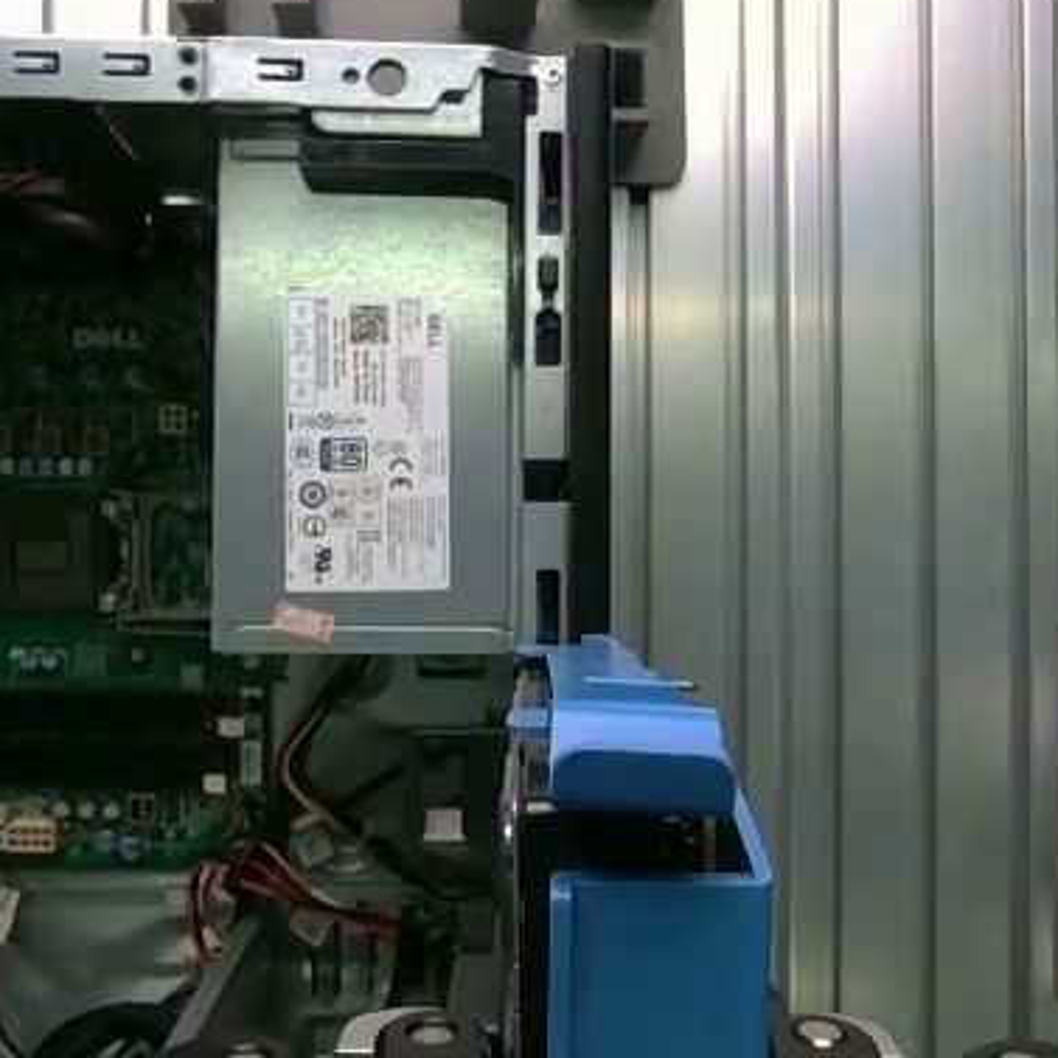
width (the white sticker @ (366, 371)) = 0.04 m.
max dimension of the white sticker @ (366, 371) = 0.08 m.
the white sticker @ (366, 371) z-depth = 0.29 m.
